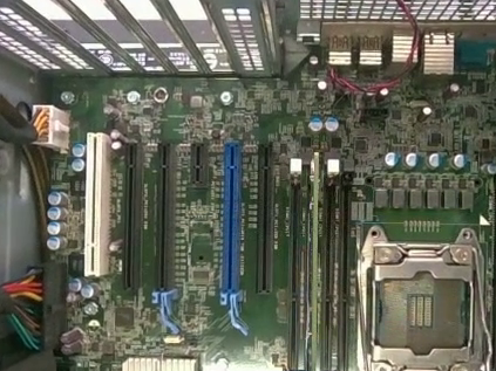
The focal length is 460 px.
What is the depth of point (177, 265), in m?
0.29
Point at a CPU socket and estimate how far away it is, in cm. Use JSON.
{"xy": [425, 330], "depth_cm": 27.9}
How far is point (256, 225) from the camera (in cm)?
28.5
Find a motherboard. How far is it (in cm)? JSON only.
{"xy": [258, 231], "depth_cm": 28.4}
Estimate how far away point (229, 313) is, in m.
0.28
